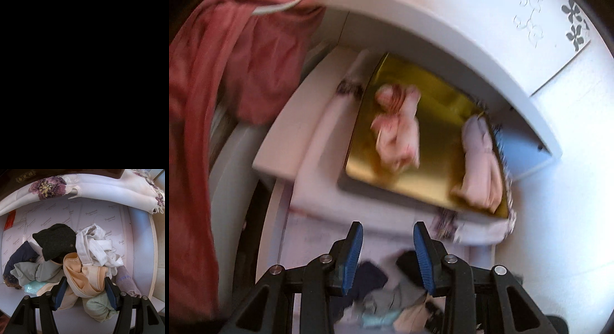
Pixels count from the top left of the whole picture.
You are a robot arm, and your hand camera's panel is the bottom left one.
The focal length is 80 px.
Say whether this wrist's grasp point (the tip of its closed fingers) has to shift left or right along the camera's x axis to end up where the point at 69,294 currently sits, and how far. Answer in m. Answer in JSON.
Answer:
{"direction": "left", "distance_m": 0.029}

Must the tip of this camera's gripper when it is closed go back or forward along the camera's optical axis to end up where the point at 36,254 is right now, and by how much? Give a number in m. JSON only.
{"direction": "forward", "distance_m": 0.042}

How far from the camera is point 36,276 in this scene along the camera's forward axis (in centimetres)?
14.8

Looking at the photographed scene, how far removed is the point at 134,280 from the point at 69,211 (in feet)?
0.916

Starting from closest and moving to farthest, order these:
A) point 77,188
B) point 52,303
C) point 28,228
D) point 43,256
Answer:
point 52,303
point 77,188
point 43,256
point 28,228

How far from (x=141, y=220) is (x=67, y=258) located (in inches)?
8.12

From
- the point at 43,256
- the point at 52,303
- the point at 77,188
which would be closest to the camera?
the point at 52,303

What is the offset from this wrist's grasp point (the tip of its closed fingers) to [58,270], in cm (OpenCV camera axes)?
(-5.4, -0.4, 2.5)

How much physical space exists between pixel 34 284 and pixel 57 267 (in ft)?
0.280

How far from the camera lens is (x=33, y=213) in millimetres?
200

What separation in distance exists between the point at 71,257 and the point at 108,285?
68 mm

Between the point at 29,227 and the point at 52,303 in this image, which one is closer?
the point at 52,303

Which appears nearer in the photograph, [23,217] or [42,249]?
[42,249]

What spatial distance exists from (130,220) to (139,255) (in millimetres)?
117

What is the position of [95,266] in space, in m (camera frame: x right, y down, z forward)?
(0.018, 0.021, 0.110)

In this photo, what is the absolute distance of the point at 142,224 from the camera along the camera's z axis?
0.495 ft

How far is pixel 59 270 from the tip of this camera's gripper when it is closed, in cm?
5.9

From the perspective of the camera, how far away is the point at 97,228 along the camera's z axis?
118 millimetres

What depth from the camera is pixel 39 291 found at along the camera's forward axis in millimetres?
130

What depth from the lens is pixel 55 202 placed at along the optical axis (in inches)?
7.99

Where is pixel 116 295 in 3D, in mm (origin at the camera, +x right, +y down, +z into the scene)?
(36, 47, 69)

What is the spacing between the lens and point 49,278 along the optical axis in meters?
0.149

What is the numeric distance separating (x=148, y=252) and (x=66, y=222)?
0.225m

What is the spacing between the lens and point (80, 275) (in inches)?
4.10

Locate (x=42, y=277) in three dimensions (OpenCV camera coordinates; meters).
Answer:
(-0.086, 0.054, 0.146)

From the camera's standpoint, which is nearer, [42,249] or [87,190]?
[87,190]

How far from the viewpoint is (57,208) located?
202mm
